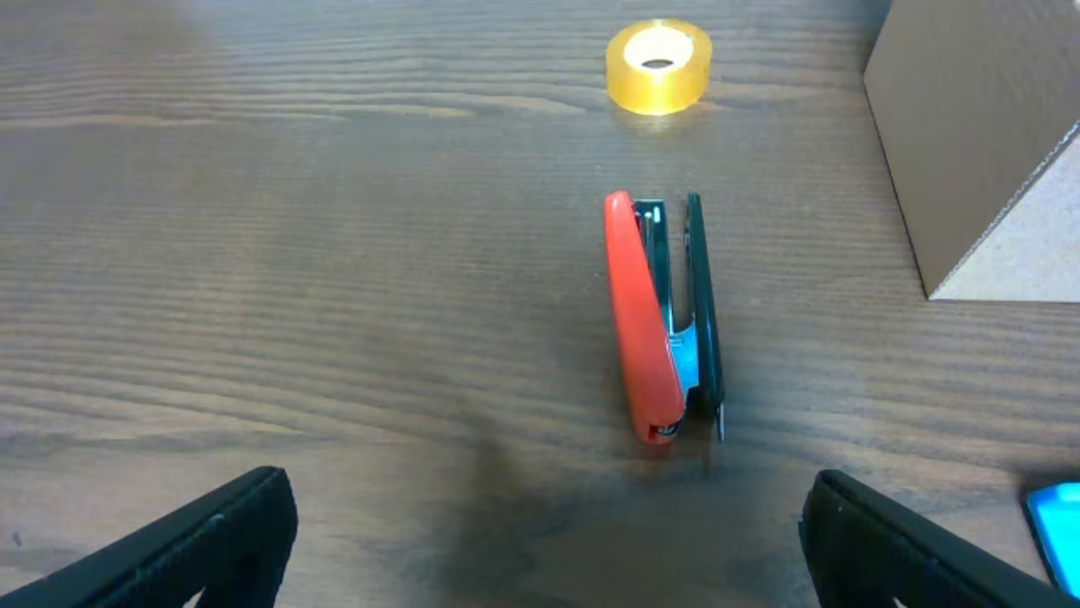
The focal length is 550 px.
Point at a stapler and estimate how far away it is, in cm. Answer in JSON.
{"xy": [672, 377], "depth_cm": 17.7}
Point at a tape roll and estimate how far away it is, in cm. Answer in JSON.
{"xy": [662, 49], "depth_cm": 27.6}
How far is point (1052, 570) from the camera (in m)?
0.155
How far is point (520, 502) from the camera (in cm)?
18.5
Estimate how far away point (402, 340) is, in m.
0.226
